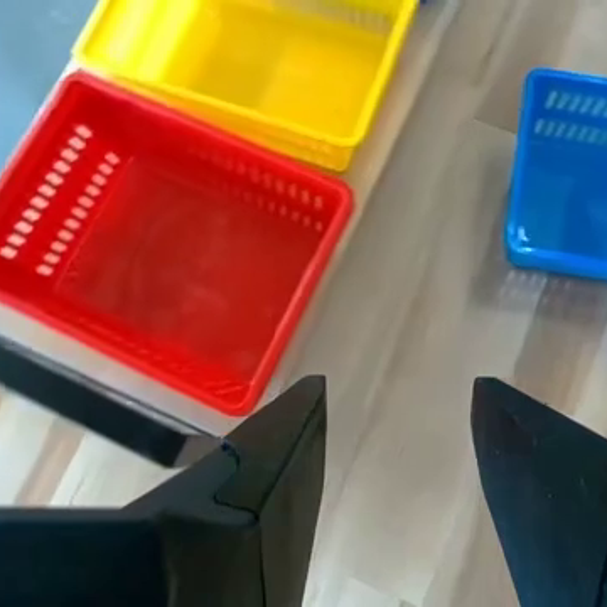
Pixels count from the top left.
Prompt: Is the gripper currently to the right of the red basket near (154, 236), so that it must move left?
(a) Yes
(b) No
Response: a

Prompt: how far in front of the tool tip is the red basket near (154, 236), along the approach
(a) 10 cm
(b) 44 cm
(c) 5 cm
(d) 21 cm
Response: d

